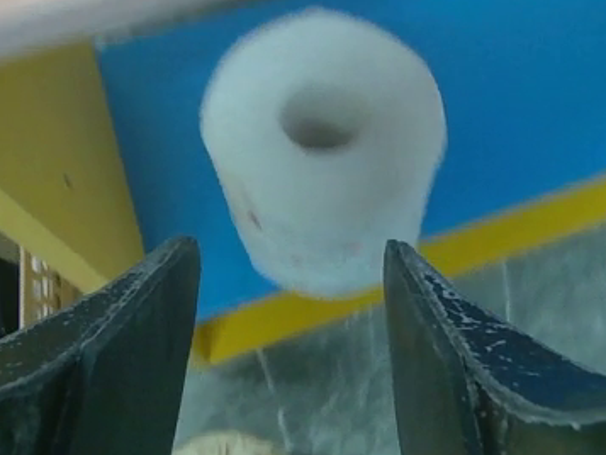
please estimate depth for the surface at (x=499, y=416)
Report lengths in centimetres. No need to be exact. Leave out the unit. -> 7
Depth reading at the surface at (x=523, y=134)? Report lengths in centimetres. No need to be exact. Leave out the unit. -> 41
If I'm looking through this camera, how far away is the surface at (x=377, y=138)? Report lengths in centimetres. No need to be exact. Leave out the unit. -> 29
